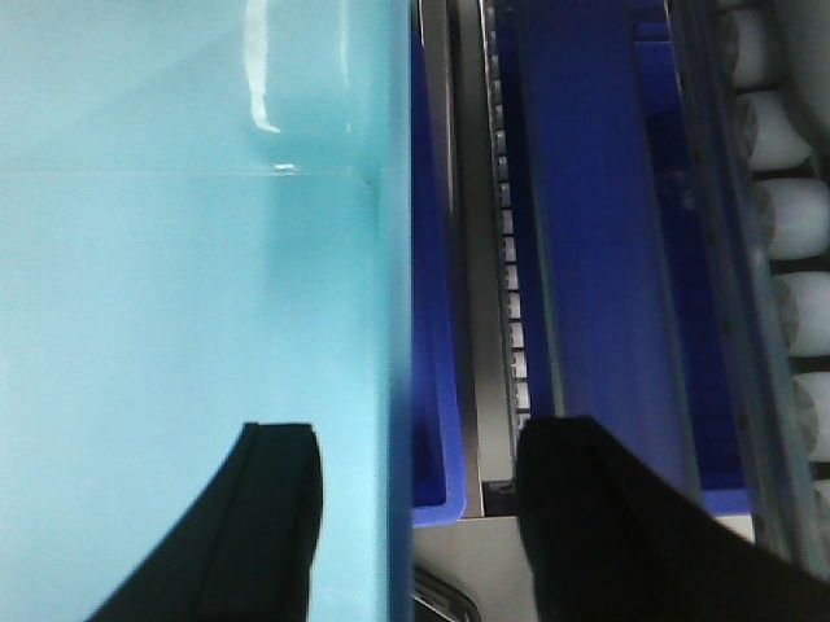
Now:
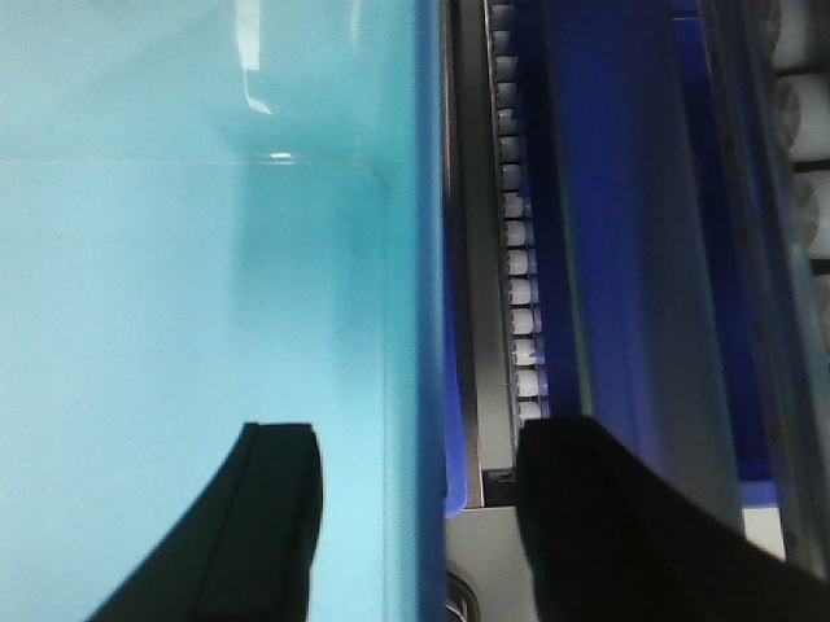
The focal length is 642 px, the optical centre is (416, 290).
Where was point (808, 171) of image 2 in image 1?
[767, 179]
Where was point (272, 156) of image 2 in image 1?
[274, 168]
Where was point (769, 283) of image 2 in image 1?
[734, 283]
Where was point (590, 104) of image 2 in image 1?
[560, 118]
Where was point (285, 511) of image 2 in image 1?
on the gripper
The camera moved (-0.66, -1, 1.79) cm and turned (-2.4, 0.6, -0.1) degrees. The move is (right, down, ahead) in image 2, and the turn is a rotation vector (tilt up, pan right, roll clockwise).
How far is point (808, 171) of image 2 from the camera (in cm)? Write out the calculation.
Same point in image 1: (767, 179)
Lens distortion: small
Without the rotation = (767, 179) rotated by (2.4, -0.6, 0.1) degrees = (761, 152)
Shift in x = 761 − 808 = -47 px
Pixels from centre = 761 − 416 = 345 px
Depth = (focal length × move right − pixels from centre × move ahead) / shift = (642 × (-0.66) − 345 × 1.79) / (-47) = (-423.72 − 617.55) / (-47) = -1041.27 / (-47) = 22.2 cm
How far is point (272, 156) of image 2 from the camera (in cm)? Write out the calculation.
Same point in image 1: (274, 168)
Lens distortion: small
Without the rotation = (274, 168) rotated by (2.4, -0.6, 0.1) degrees = (266, 139)
Shift in y = 139 − 156 = -17 px
Pixels from centre = 139 − 290 = -151 px
Depth = (focal length × move down − pixels from centre × move ahead) / shift = (642 × (-1) − (-151) × 1.79) / (-17) = (-642 − (-270.29)) / (-17) = -371.71 / (-17) = 21.9 cm
